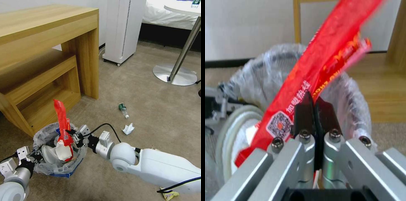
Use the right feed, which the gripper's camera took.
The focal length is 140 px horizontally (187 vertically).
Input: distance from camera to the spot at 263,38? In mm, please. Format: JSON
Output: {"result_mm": 890}
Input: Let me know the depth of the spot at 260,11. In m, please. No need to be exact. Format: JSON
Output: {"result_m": 0.82}
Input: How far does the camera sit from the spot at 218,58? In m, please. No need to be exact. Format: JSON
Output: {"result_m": 0.93}
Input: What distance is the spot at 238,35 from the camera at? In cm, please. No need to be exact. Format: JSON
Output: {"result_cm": 87}
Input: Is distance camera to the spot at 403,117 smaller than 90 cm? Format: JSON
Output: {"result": true}
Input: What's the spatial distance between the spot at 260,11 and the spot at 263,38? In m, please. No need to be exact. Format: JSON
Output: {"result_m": 0.12}
